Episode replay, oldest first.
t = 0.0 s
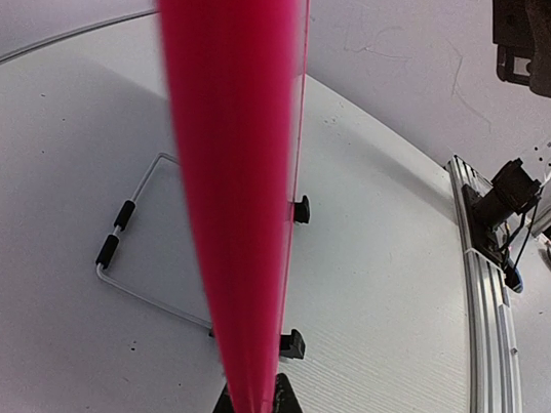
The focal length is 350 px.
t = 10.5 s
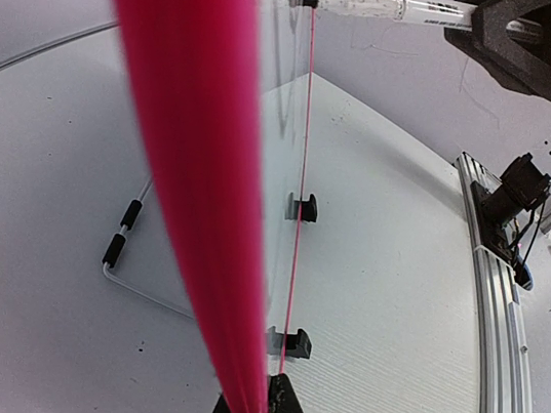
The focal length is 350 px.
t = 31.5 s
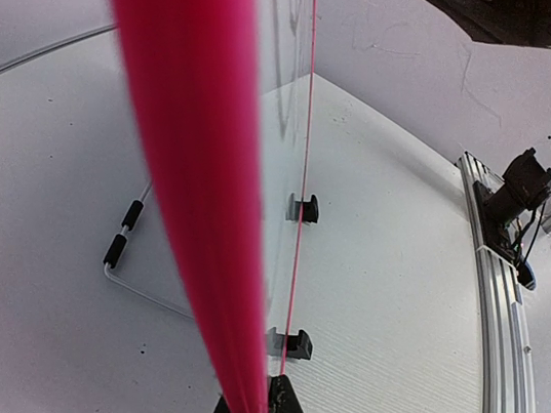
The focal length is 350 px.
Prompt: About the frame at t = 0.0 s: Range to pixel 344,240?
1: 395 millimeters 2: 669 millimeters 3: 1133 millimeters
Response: 1

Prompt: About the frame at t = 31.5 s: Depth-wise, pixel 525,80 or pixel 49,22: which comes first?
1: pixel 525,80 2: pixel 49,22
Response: 2

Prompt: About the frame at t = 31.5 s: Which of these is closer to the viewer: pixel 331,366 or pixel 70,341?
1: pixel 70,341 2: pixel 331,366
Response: 1

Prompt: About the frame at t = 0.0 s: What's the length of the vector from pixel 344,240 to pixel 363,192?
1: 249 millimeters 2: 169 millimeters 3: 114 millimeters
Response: 3

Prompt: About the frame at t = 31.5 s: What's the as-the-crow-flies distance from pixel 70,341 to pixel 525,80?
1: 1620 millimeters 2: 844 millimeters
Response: 2

